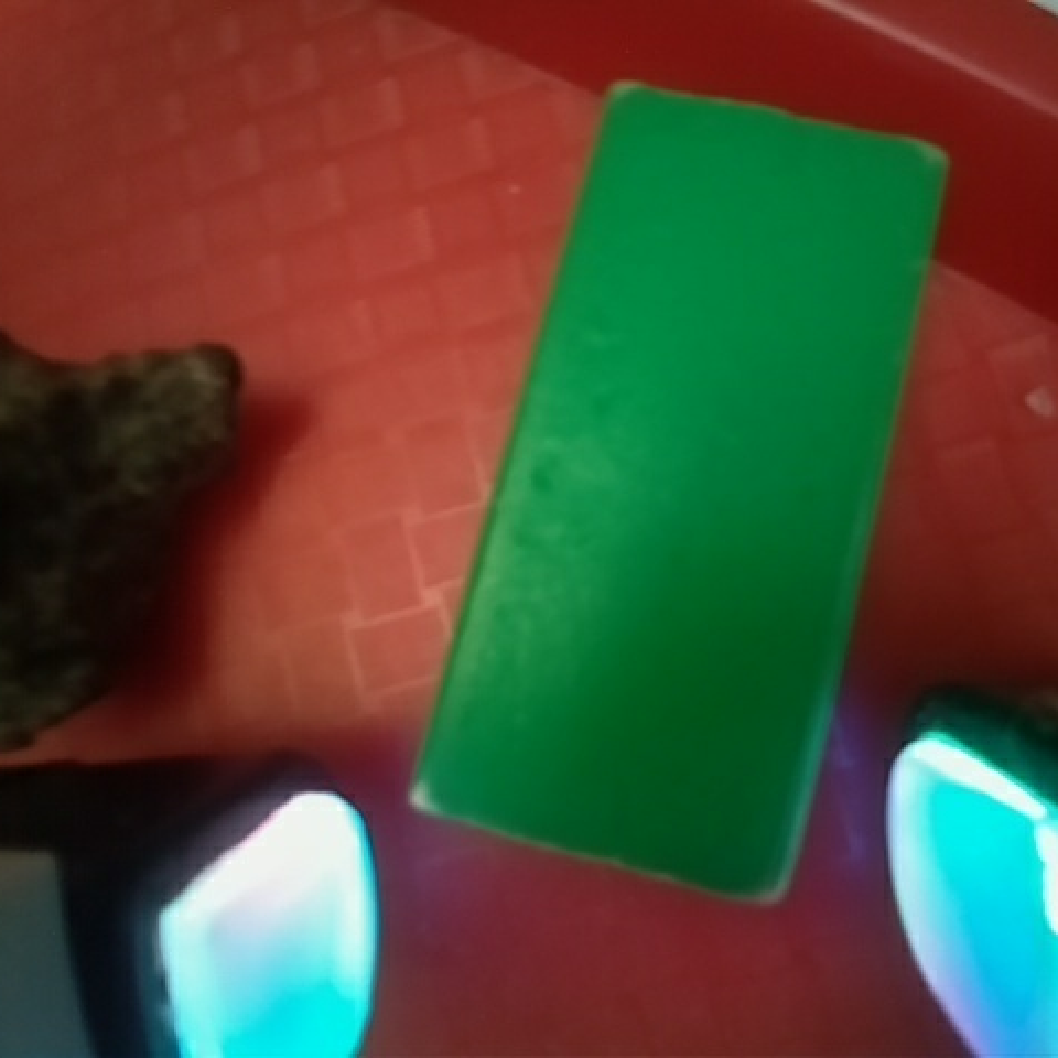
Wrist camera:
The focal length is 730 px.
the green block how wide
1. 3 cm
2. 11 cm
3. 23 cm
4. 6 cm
1
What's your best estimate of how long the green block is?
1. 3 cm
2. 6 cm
2
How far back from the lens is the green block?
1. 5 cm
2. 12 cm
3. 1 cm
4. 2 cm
1
